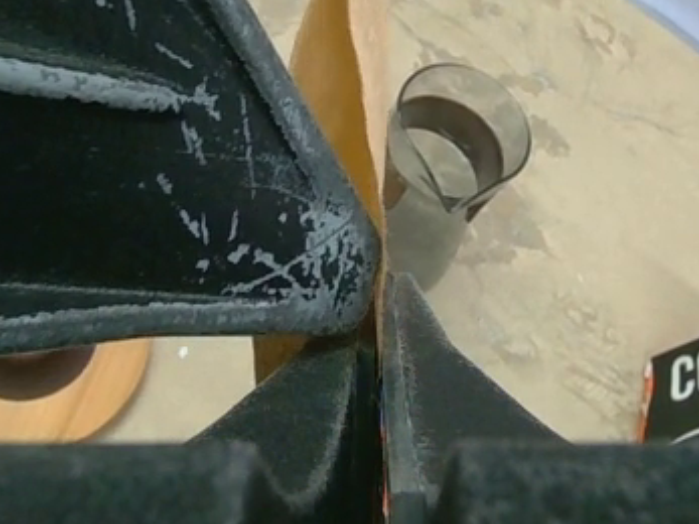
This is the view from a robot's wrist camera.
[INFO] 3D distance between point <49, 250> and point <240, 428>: 1 in
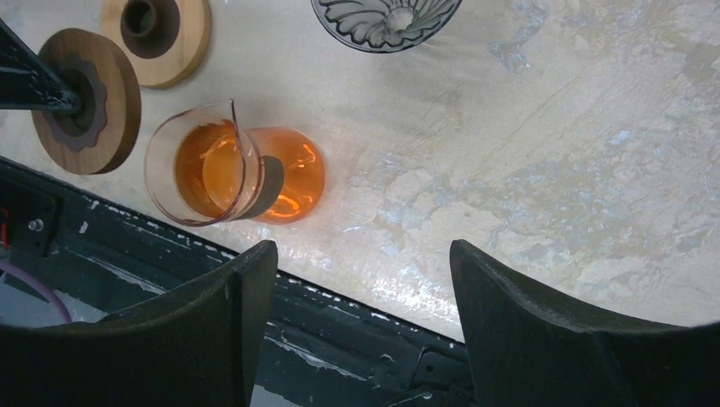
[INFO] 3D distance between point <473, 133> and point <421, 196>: 3 in
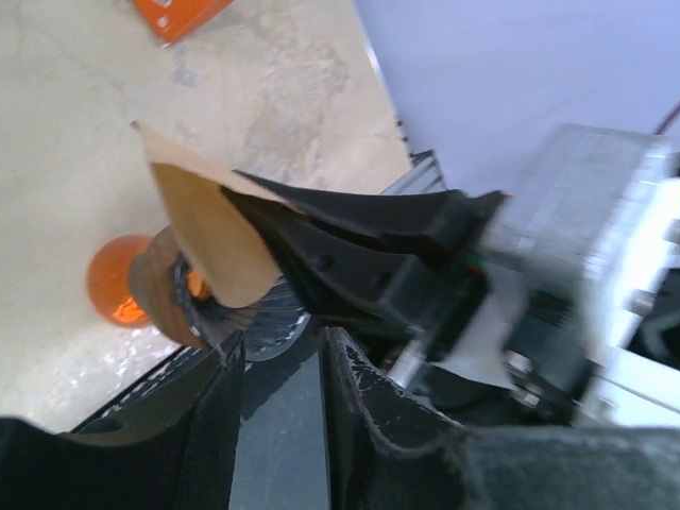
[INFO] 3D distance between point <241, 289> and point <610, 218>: 7 in
